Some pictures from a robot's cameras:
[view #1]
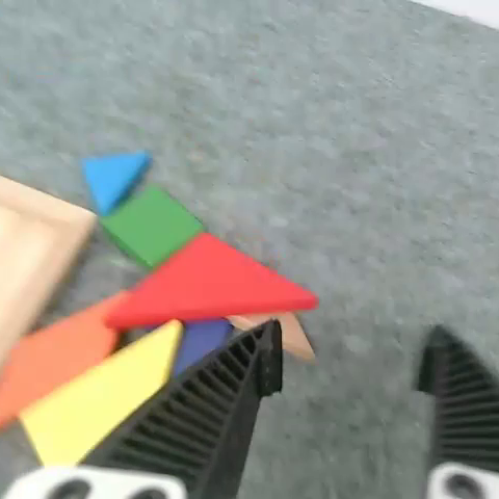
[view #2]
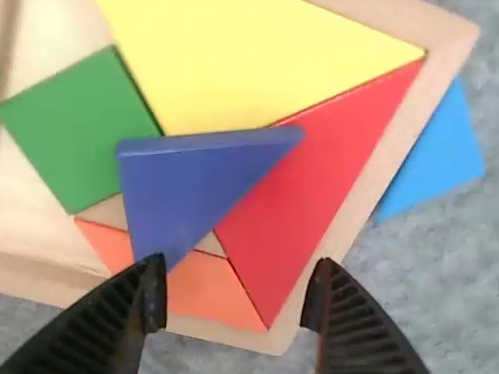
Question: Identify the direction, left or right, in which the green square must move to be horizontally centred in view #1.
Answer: right

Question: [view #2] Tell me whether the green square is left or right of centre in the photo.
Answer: left

